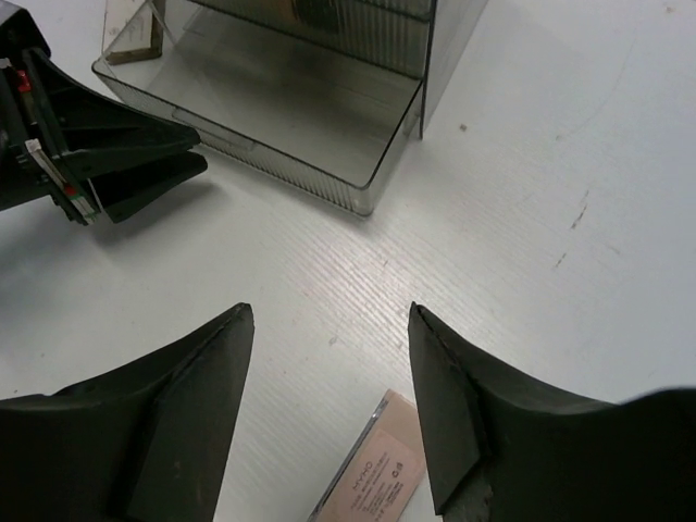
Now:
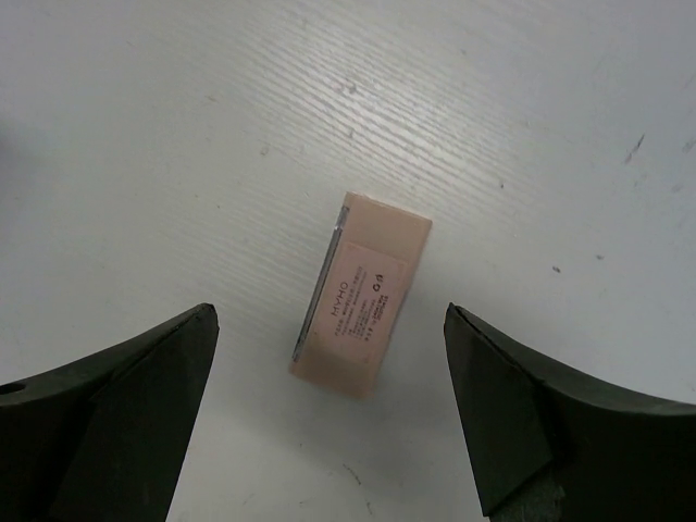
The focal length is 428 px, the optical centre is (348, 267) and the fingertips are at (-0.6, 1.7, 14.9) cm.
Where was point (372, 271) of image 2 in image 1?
[394, 459]
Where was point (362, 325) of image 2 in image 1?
[376, 505]
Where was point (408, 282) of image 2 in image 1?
[421, 476]
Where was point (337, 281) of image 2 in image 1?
[364, 460]
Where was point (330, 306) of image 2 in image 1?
[352, 480]
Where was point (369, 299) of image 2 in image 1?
[387, 483]
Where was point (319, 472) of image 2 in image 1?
out of view
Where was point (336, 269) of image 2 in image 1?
[365, 449]
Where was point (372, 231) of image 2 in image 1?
[401, 425]
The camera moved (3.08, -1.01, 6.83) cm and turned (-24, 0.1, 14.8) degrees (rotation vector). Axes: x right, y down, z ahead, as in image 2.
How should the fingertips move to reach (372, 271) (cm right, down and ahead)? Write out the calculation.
Same point in image 1: (394, 459)
Lens distortion: small
Corrected for the turn = (394, 459) rotated by (24, -0.1, -14.8) degrees = (411, 254)
Shift in x = 411 - 372 = 39 px
Pixels from centre = 411 - 348 = 63 px
Depth = (focal length * move right - pixels from centre * move ahead) / shift = (428 * 3.08 - 63 * 6.83) / 39 = (1318.24 - 430.29) / 39 = 887.95 / 39 = 22.8 cm
Right of the camera = (x - centre x) * depth / focal length = (372 - 348) * 22.8 / 428 = 1.3 cm
Down from the camera = (y - centre y) * depth / focal length = (271 - 267) * 22.8 / 428 = 0.2 cm
From the fingertips = (right, down, depth) - fingertips = (1.3, 0.2, 22.8) - (-0.6, 1.7, 14.9) = (1.9, -1.5, 7.9) cm
Between the fingers? no
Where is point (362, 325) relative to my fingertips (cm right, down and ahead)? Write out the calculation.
Same point in image 1: (376, 505)
Lens distortion: small
Corrected for the turn = (376, 505) rotated by (24, -0.1, -14.8) degrees = (403, 294)
Shift in x = 403 - 362 = 41 px
Pixels from centre = 403 - 348 = 55 px
Depth = (focal length * move right - pixels from centre * move ahead) / shift = (428 * 3.08 - 55 * 6.83) / 41 = (1318.24 - 375.65) / 41 = 942.59 / 41 = 23.0 cm
Right of the camera = (x - centre x) * depth / focal length = (362 - 348) * 23.0 / 428 = 0.8 cm
Down from the camera = (y - centre y) * depth / focal length = (325 - 267) * 23.0 / 428 = 3.1 cm
From the fingertips = (right, down, depth) - fingertips = (0.8, 3.1, 23.0) - (-0.6, 1.7, 14.9) = (1.4, 1.4, 8.1) cm
Between the fingers? no
